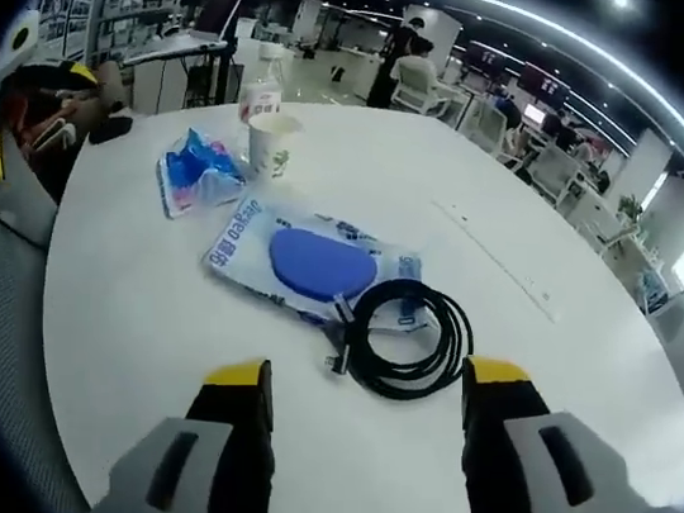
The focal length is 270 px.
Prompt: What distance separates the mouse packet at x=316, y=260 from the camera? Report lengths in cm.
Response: I'd estimate 26 cm.

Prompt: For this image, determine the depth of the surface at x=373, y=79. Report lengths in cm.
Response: Looks like 343 cm.

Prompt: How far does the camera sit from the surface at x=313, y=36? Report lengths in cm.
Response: Depth: 431 cm.

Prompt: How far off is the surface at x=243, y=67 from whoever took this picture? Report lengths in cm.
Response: It's about 144 cm away.

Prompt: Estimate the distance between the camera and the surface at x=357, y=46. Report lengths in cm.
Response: 437 cm or so.

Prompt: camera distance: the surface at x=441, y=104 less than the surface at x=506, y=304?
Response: Nope

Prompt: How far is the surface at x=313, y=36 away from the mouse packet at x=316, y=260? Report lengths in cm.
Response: About 626 cm, straight-line.

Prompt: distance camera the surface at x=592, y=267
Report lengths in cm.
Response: It's about 50 cm away.

